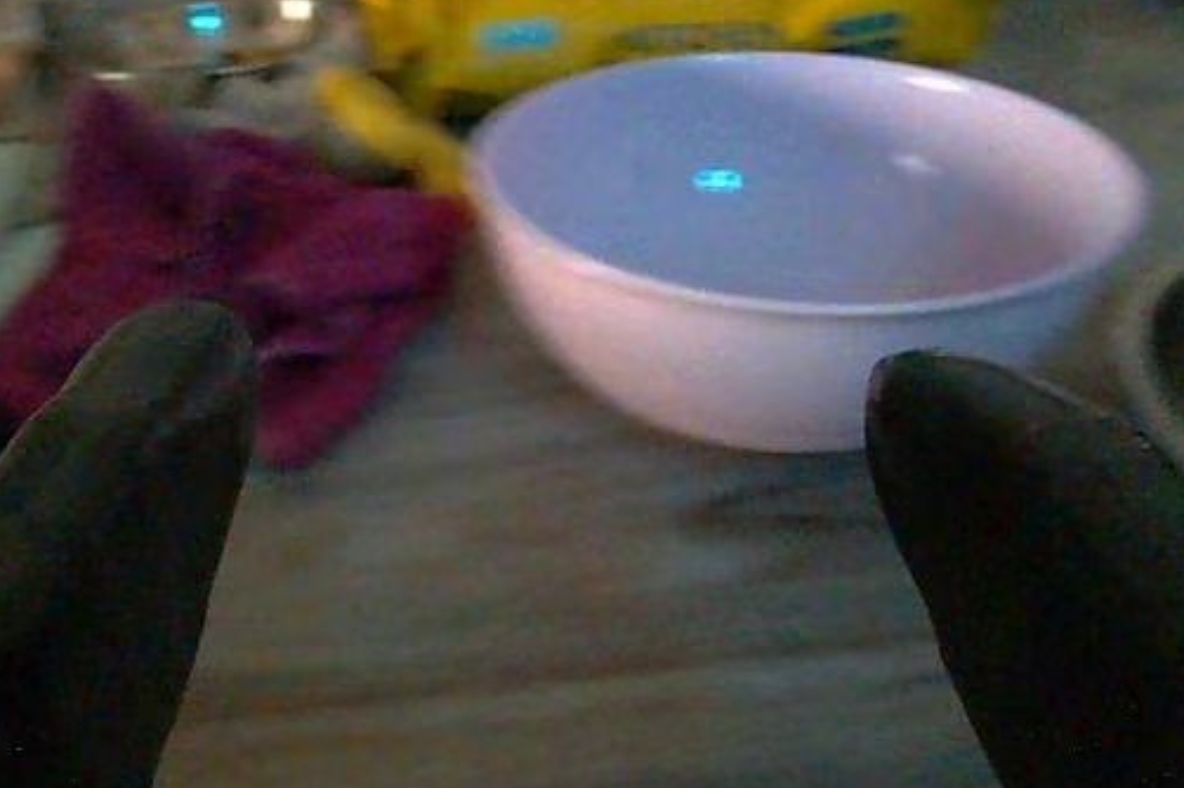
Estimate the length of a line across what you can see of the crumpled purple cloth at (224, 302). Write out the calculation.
Physical size ~ 9.3 cm
Opposite edges: (57, 252), (396, 354)
Size in the image = sqrt((396 - 57)**2 + (354 - 252)**2) = 354 px
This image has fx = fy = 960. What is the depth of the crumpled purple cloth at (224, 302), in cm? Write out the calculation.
Depth = focal length * physical size / size in the image = 960 * 9.3 / 354 = 25.2 cm
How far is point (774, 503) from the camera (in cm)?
19.9
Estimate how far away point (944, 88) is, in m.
0.237
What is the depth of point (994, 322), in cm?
15.7
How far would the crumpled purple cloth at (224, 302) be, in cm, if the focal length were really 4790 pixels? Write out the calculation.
Depth = focal length * physical size / size in the image = 4790 * 9.3 / 354 = 125.8 cm
